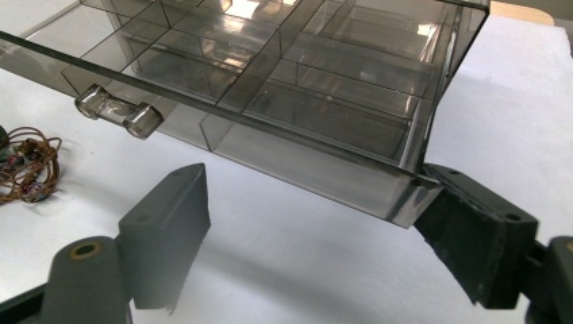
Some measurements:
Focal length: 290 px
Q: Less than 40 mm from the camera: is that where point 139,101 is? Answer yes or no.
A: no
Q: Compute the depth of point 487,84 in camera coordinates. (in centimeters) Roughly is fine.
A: around 25 cm
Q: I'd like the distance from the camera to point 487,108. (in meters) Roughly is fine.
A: around 0.23 m
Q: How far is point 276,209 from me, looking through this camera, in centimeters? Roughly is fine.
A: around 18 cm
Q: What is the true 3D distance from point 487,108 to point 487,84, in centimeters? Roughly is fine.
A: around 3 cm
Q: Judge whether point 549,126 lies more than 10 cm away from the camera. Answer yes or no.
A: yes
